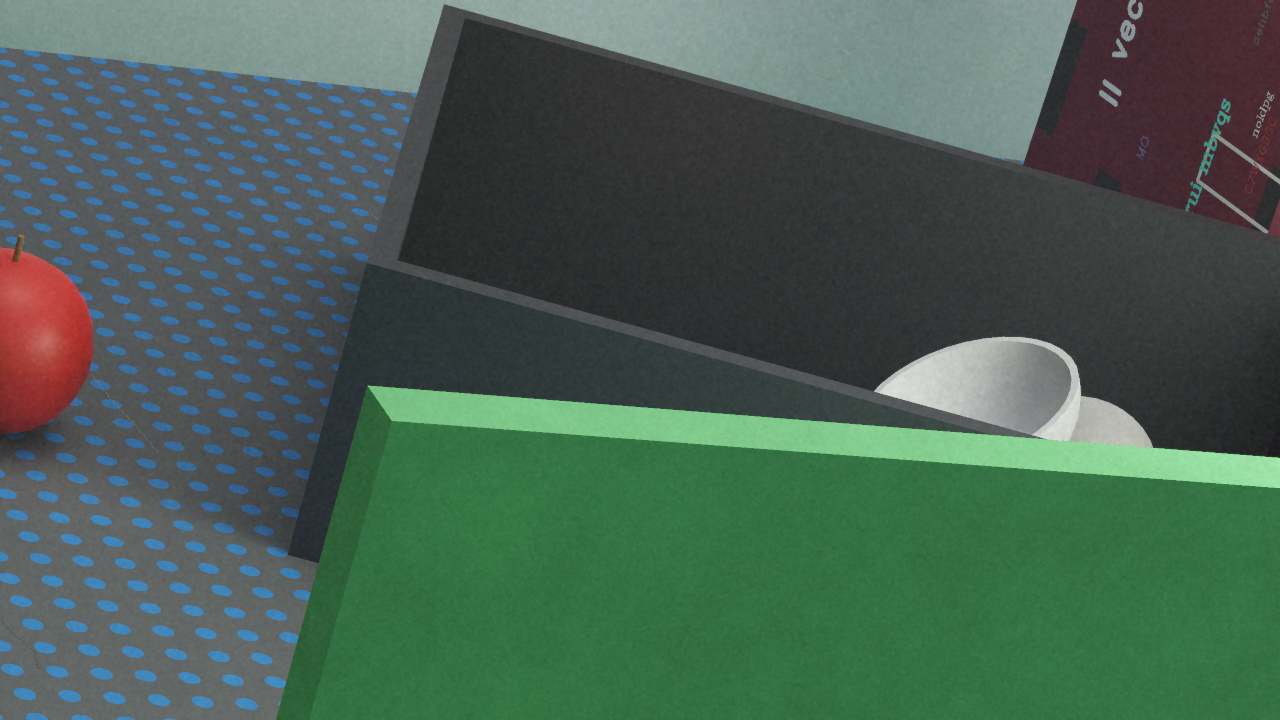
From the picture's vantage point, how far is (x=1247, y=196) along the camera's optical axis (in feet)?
6.443

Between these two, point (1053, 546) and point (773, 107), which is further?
point (773, 107)

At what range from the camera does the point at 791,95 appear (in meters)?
2.460

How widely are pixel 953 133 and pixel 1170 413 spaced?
0.574 m

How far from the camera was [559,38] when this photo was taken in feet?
6.288

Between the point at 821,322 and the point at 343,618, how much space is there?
75.0cm

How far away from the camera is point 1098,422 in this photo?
5.989ft

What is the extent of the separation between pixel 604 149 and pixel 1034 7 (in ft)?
2.029

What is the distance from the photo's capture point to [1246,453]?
6.443ft

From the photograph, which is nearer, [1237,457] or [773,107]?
[1237,457]

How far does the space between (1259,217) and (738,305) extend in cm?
22.6

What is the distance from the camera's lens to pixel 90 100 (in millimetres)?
2041

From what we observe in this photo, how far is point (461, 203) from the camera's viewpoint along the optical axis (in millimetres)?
1939

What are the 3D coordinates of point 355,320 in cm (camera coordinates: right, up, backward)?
(-10.2, 1.4, -164.8)

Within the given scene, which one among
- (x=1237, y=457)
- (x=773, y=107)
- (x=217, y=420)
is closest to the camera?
(x=1237, y=457)

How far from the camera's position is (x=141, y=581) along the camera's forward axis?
1.634 meters

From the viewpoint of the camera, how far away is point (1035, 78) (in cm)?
251.4

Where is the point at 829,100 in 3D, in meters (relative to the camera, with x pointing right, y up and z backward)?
(0.102, 0.140, -2.470)

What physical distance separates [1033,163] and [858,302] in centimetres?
17.4

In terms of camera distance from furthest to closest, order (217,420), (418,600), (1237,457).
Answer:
(217,420) → (1237,457) → (418,600)

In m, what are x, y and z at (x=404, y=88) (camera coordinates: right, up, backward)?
(-0.122, 0.140, -2.369)

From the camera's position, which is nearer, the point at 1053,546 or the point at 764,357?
the point at 1053,546

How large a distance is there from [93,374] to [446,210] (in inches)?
8.56
